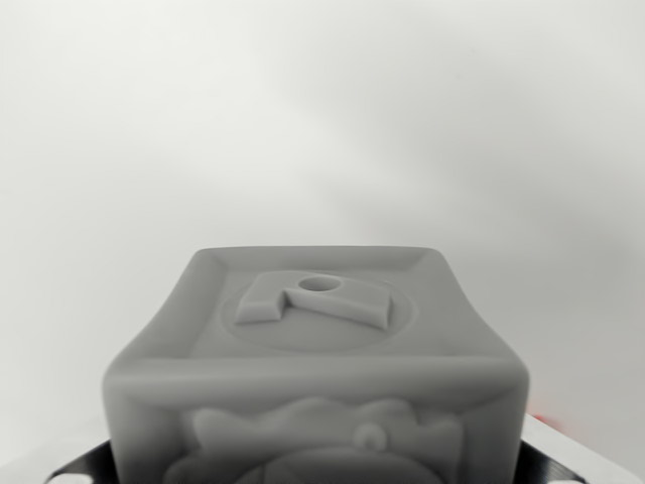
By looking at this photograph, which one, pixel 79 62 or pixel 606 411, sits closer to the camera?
pixel 79 62

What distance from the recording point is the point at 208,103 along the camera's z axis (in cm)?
21.4

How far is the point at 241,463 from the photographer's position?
72 millimetres

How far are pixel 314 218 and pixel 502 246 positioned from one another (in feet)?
0.28

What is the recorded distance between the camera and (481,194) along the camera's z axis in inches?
8.88

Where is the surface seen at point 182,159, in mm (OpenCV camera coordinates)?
(-64, -36, 221)

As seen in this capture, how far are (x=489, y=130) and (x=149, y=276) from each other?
0.16 meters

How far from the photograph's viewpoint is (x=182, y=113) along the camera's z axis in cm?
21.6

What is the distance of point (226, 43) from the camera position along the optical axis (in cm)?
20.8

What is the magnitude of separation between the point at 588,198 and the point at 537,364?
3.27 inches

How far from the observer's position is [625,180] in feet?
0.74

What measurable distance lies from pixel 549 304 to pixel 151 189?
0.19 m

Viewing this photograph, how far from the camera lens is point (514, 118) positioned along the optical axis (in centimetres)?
21.7

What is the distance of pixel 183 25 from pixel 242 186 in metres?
0.07

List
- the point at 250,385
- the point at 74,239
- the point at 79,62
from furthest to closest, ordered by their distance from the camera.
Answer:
1. the point at 74,239
2. the point at 79,62
3. the point at 250,385

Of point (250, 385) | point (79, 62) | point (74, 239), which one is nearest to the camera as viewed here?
point (250, 385)

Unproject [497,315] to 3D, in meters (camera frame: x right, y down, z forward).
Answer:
(0.079, 0.034, 0.242)

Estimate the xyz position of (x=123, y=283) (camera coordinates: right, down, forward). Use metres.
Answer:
(-0.095, 0.019, 0.237)

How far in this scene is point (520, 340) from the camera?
0.806 feet

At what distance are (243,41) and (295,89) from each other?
0.091 ft

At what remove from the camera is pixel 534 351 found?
247 mm

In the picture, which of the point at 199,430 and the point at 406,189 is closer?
the point at 199,430

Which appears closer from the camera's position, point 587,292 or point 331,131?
point 331,131
